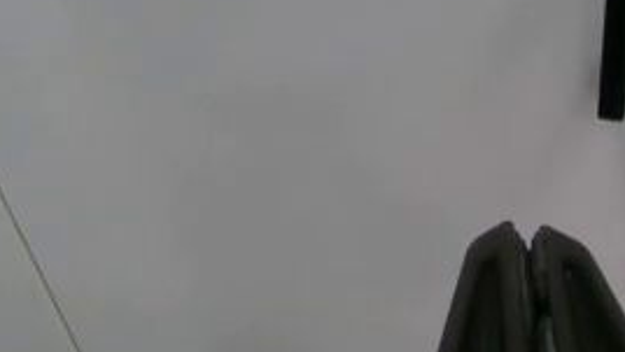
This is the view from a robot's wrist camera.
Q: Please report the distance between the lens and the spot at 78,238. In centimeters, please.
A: Around 48.2 cm.
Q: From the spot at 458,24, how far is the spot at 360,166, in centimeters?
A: Around 9.0 cm.
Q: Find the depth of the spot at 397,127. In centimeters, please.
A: Around 33.4 cm.
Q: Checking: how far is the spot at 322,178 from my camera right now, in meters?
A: Around 0.372 m.
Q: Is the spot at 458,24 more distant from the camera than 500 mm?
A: No.
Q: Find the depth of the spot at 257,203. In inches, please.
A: Around 15.8 in.
